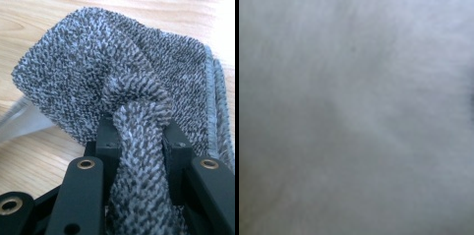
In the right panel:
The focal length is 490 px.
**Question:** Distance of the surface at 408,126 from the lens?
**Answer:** 8.9 cm.

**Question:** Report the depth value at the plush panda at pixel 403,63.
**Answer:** 9.5 cm.

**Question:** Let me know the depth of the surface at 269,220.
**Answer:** 9.9 cm.

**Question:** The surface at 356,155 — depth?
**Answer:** 8.9 cm.

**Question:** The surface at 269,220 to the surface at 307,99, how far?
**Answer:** 2.7 cm.

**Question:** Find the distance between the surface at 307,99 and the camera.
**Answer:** 9.0 cm.

